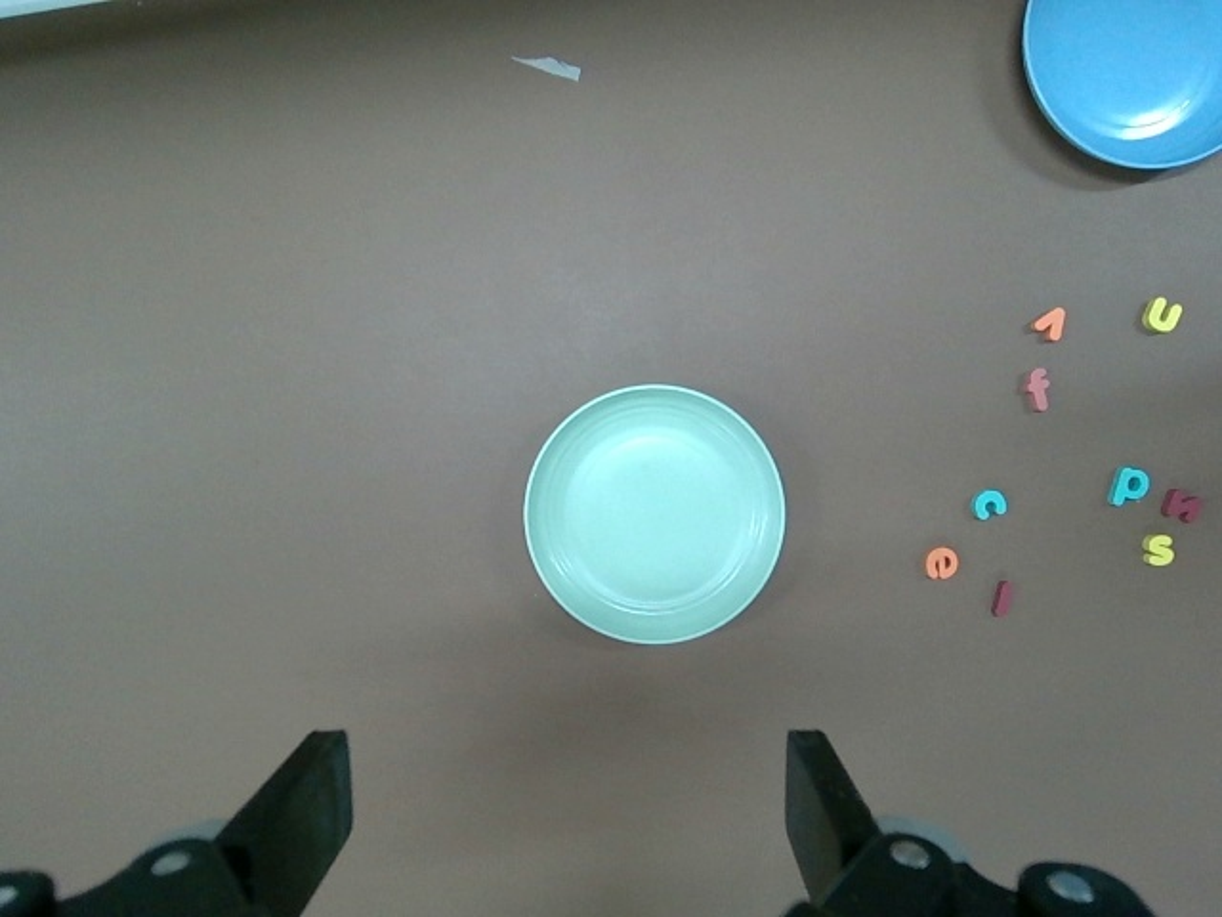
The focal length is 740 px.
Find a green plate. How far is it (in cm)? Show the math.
Pixel: (655, 497)
Endpoints: (563, 423), (746, 606)
Apparent span = √((746 − 563)² + (606 − 423)²) = 259 px
True span ≈ 19.6 cm
Distance = focal length × true span ÷ apparent span = 740 × 19.6 ÷ 259 = 56.0 cm
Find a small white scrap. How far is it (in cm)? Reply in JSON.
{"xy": [548, 65], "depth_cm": 56.5}
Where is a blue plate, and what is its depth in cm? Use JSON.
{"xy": [1121, 71], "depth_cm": 56.5}
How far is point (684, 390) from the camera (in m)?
0.549
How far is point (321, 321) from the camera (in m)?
0.574
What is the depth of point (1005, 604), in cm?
59.0
